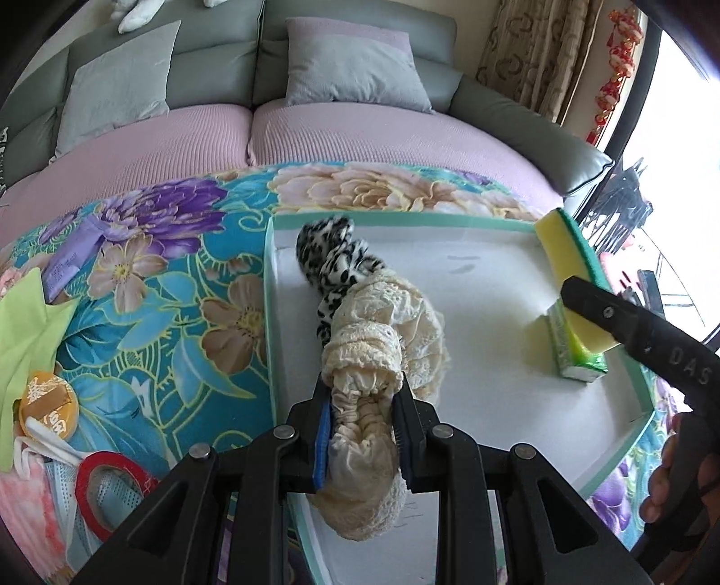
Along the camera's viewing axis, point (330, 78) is 49.7 centimetres out.
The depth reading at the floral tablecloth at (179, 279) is 16.7 centimetres.
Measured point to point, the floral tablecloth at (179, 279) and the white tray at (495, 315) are 23.3 centimetres apart.
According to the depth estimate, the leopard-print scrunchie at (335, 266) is 13.2 centimetres from the camera.
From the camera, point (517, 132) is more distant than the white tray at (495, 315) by 44.8 centimetres.
